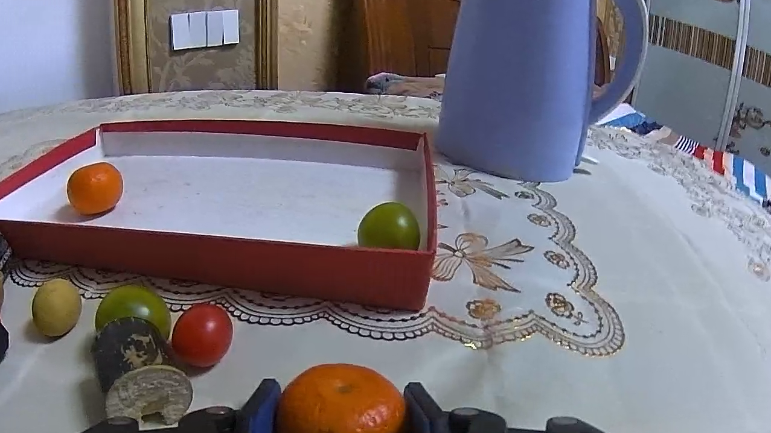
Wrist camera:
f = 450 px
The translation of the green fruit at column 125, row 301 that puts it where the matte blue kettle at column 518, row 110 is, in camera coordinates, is 25.1 centimetres right, 16.3 centimetres up and 18.6 centimetres forward.
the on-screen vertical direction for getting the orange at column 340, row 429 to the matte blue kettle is up
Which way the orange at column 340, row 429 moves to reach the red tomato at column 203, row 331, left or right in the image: left.
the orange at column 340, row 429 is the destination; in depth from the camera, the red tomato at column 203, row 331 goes closer
